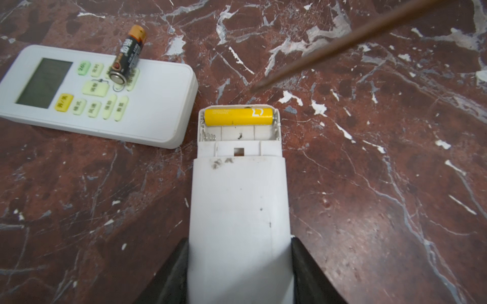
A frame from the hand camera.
Q: If this image were a map with north pointing down, which of the black-and-orange battery at 127,58 or the yellow battery at 246,116 would lie further north?
[A] the black-and-orange battery
[B] the yellow battery
A: B
Q: After rotating the image a quarter turn to the right, would the yellow battery at 246,116 sit below or above the black-and-orange battery at 127,58?
[A] below
[B] above
A: A
Q: If the arm picks up objects in order from the left of the image to the right, which does it grab first, the black-and-orange battery at 127,58 or the yellow battery at 246,116?
[A] the black-and-orange battery
[B] the yellow battery
A: A
